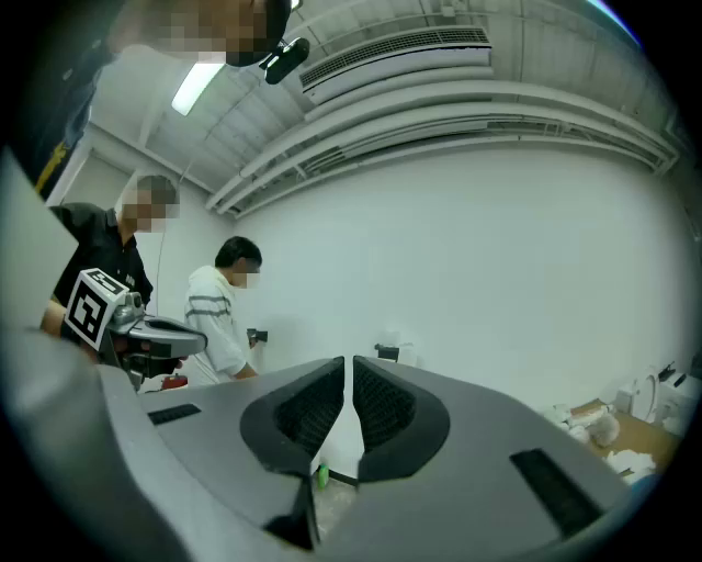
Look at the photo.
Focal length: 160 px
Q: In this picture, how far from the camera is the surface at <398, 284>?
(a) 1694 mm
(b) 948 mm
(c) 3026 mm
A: (b) 948 mm
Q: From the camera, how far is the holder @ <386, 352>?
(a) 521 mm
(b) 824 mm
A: (b) 824 mm
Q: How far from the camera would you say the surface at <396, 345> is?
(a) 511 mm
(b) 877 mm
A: (b) 877 mm
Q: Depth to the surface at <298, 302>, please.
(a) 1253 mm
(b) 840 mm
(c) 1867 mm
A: (a) 1253 mm
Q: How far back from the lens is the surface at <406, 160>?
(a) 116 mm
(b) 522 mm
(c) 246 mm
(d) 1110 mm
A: (d) 1110 mm
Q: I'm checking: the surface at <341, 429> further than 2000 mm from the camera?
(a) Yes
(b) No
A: (b) No
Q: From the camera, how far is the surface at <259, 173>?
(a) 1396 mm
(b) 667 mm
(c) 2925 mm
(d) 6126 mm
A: (a) 1396 mm
